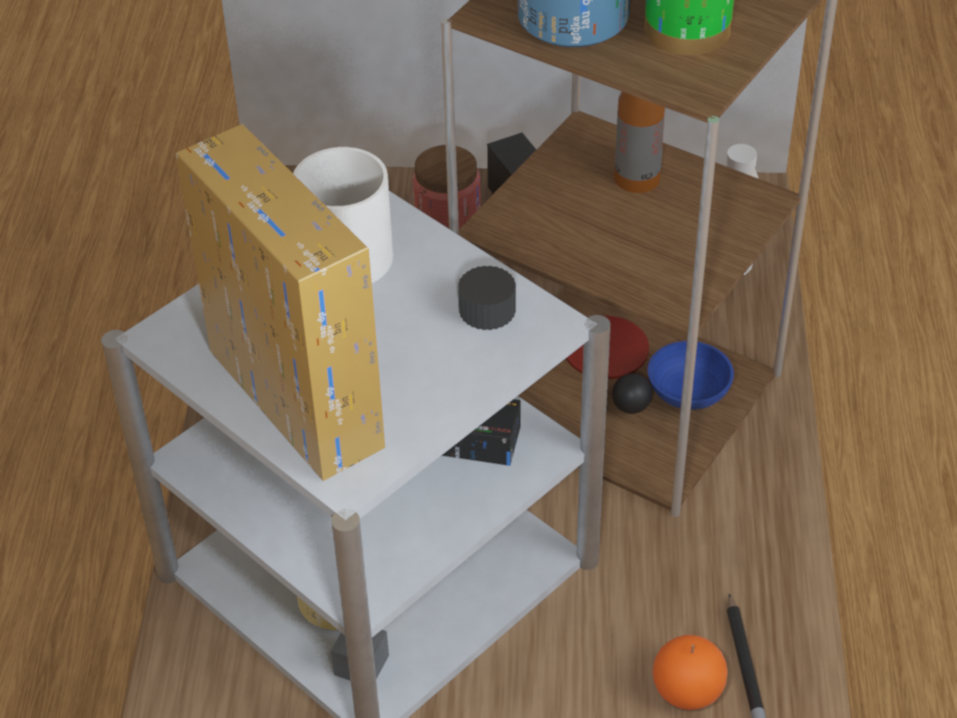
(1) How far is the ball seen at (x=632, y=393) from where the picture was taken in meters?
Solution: 1.75 m
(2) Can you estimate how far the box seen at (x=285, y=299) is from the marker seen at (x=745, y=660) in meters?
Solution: 0.59 m
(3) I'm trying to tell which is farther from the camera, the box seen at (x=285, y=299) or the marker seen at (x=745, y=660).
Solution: The marker
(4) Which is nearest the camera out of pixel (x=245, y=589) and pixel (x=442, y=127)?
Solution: Pixel (x=245, y=589)
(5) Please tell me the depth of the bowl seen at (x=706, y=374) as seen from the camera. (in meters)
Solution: 1.81 m
